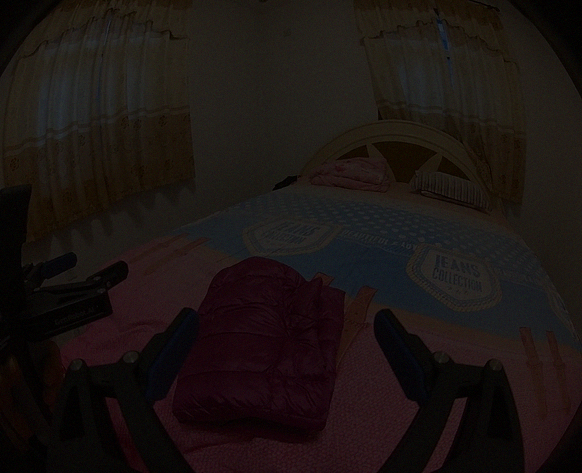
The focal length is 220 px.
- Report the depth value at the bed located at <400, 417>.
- 205 millimeters
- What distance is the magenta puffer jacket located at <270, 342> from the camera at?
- 263 millimeters
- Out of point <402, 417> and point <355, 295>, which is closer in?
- point <402, 417>
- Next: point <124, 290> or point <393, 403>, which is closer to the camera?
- point <393, 403>
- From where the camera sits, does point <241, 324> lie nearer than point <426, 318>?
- yes
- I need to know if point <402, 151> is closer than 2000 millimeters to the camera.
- yes
